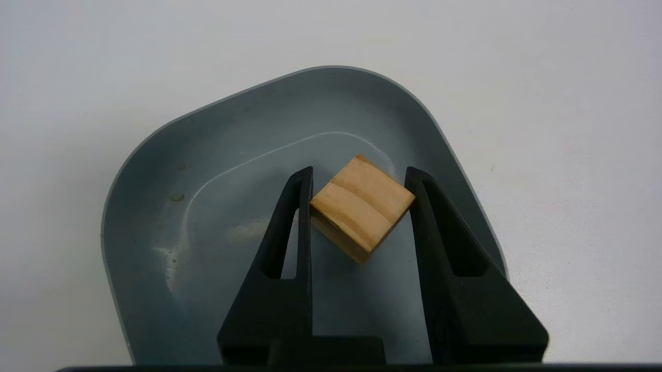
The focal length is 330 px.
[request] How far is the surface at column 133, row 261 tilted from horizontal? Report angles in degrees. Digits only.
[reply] 63
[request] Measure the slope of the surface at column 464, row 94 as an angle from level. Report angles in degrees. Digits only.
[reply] 0
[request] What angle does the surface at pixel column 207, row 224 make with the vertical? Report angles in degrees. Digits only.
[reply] 87
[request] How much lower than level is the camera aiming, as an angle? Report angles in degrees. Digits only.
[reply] 78
